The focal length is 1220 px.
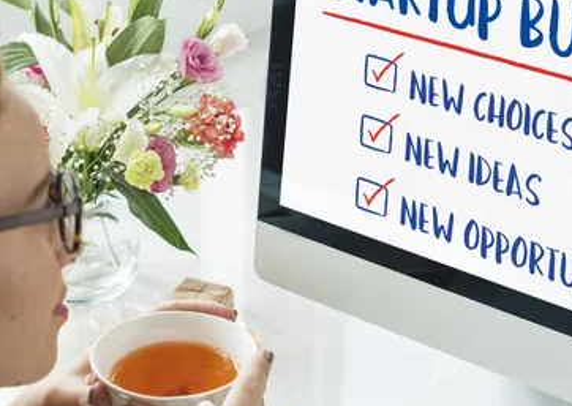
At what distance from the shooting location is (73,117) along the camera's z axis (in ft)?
4.03

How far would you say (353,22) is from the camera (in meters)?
1.08

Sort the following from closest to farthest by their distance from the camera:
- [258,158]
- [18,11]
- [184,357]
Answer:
[184,357] < [258,158] < [18,11]

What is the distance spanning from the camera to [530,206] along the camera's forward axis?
1.03 metres

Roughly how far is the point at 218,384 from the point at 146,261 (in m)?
0.58

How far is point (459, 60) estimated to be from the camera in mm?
1030

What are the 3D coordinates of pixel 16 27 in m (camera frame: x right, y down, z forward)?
(-0.44, -0.29, 2.02)

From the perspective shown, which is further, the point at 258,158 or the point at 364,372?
the point at 258,158

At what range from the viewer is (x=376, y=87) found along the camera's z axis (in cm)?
109

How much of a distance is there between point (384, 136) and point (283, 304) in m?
0.37

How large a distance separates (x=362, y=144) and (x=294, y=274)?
168mm

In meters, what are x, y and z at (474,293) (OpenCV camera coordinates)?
(0.17, 0.08, 1.09)

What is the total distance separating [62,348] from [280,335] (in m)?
0.25

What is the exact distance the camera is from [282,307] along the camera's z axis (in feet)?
4.61

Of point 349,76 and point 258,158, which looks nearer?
point 349,76

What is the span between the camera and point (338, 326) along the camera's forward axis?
137cm

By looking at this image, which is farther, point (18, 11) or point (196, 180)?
point (18, 11)

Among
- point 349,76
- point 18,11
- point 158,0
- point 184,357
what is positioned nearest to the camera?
point 184,357

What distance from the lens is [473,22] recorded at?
3.32 feet

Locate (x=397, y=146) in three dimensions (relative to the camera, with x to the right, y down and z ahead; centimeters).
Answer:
(10, -5, 109)

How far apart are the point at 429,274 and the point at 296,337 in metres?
0.28

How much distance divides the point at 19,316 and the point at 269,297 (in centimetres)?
66

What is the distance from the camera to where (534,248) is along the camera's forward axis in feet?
3.40
